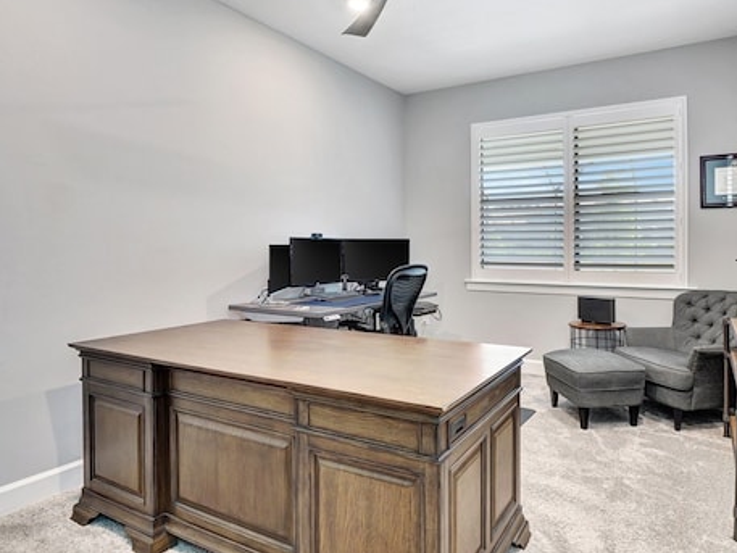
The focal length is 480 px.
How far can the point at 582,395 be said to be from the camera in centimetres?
319

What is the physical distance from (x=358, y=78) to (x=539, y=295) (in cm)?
280

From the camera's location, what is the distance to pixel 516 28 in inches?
141

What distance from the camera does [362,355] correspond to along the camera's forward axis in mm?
2015

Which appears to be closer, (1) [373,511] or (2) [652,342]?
(1) [373,511]

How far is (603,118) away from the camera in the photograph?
4188 millimetres

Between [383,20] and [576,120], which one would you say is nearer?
[383,20]

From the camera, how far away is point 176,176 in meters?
3.20

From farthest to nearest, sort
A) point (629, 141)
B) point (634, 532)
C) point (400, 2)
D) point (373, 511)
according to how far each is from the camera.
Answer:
1. point (629, 141)
2. point (400, 2)
3. point (634, 532)
4. point (373, 511)

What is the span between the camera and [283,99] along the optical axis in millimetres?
3929

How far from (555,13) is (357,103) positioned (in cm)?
205

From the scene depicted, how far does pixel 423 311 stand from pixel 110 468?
2.75 meters

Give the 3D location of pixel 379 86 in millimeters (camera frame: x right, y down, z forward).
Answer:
(130, -2029, 5039)

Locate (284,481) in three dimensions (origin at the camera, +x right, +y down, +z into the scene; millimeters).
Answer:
(-287, 718, 1776)

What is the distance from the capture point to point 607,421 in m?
3.36

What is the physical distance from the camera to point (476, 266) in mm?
5020

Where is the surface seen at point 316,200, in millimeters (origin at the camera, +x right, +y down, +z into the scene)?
(-445, -680, 4313)

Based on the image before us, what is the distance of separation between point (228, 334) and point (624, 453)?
2.40m

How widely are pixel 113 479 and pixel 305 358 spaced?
107 cm

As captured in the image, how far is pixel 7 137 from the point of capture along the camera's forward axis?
2.48 meters

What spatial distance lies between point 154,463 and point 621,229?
3.97 meters

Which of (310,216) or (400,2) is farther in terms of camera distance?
(310,216)

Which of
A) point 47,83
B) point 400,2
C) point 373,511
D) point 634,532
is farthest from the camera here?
point 400,2
